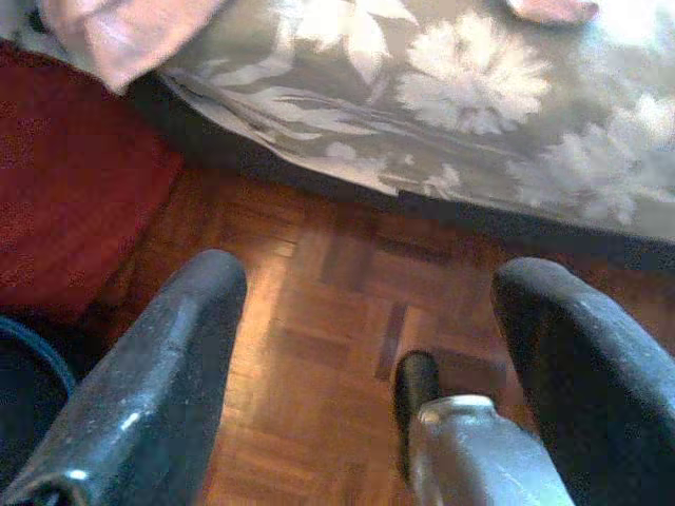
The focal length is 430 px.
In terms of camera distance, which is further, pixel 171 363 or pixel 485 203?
pixel 485 203

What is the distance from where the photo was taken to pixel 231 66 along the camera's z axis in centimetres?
35.1

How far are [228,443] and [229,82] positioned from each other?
0.53m

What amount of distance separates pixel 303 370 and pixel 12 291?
39.4cm

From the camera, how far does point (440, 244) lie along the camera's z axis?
67.2cm

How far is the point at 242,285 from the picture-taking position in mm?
95

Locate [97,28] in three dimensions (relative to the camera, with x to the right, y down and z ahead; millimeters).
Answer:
(-172, -158, 298)

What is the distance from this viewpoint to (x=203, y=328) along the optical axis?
0.07m

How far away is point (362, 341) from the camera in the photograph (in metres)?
0.66

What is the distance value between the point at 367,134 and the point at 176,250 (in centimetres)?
43.2

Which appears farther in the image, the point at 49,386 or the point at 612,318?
the point at 49,386

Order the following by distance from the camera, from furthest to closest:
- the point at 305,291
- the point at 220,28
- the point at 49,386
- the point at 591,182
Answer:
the point at 305,291
the point at 49,386
the point at 591,182
the point at 220,28

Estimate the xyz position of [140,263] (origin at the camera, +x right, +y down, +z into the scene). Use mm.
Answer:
(-329, 18, 697)

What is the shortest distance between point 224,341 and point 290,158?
0.43 m

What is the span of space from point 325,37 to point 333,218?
394 mm

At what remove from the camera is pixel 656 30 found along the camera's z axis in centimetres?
27.1

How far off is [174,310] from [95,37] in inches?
12.64

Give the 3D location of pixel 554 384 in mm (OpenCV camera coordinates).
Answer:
(38, 24, 76)

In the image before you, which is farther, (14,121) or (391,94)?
(14,121)

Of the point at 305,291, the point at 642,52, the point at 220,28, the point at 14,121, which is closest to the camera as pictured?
the point at 642,52

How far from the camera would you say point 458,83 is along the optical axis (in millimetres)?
310

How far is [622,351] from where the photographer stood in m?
0.06

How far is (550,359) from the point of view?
0.255 feet
